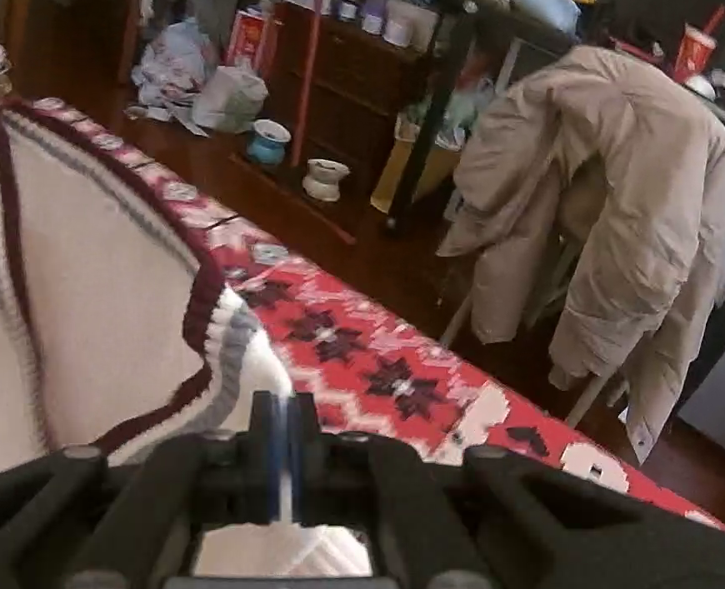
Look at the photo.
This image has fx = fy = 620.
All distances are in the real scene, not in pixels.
The distance of point (558, 202) from point (593, 7) is about 0.65 metres.
Point (593, 7) has a depth from the camera of 1.36 metres.
From the camera's viewpoint, the closer of point (507, 178) and point (381, 266) is point (507, 178).
Measured from the camera, point (558, 202) is 1.08 metres away.
For point (662, 261) versus point (162, 549), closer to the camera is point (162, 549).
In camera coordinates, point (423, 217) has a depth of 1.88 metres.
The estimated distance from point (662, 261) to point (423, 217) is 1.07 metres.
